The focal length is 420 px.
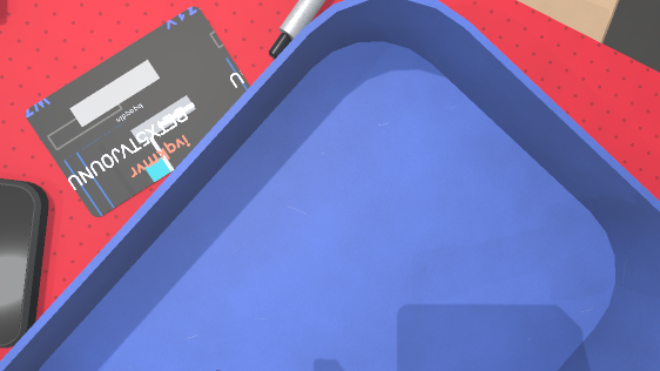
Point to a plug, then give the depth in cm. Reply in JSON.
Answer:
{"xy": [302, 14], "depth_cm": 17.5}

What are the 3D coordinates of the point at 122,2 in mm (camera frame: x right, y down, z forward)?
(-88, -77, 182)

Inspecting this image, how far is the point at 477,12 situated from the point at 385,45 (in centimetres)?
4.4

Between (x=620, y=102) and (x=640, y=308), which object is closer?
(x=640, y=308)

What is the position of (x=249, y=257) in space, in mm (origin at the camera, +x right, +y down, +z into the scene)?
(-34, 31, 180)

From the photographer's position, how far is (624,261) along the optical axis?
0.586ft

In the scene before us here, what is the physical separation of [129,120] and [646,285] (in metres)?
0.223

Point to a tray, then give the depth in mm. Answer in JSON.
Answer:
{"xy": [378, 243], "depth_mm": 182}

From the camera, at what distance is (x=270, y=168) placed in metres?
0.180

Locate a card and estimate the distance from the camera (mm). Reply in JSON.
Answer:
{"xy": [139, 110], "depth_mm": 181}

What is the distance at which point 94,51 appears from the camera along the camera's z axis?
7.15 inches

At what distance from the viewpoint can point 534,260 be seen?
183 millimetres

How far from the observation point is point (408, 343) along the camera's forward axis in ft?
0.597

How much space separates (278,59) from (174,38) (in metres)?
0.068

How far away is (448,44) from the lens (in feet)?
0.518

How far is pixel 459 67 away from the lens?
0.545 feet

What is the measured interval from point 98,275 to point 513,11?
19.8 cm

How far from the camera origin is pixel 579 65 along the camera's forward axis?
0.614ft
